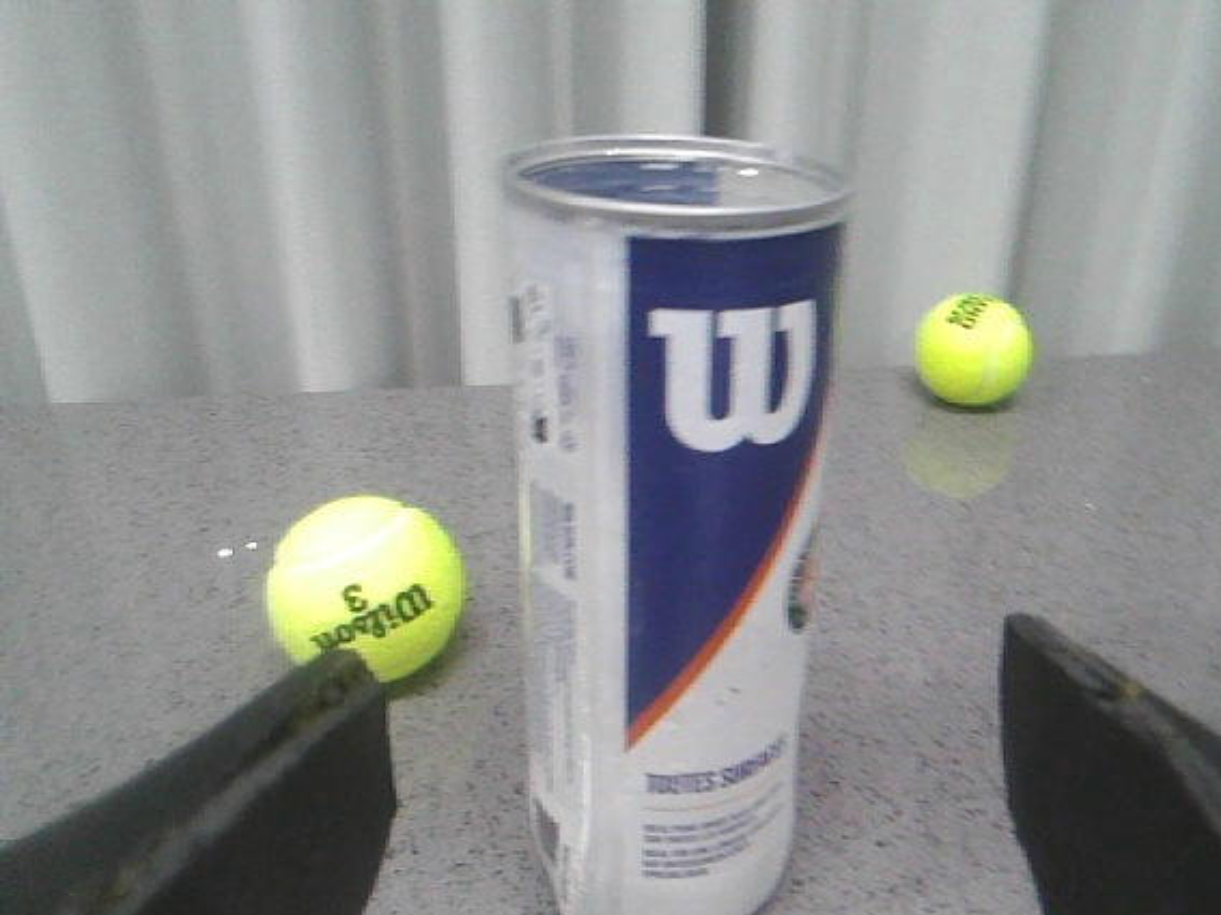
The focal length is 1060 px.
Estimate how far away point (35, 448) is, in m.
0.54
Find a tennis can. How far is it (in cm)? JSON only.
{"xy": [679, 560], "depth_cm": 22.9}
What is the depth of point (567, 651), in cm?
24.8
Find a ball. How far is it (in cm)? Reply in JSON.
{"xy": [362, 588], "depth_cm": 35.3}
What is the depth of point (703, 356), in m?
0.21
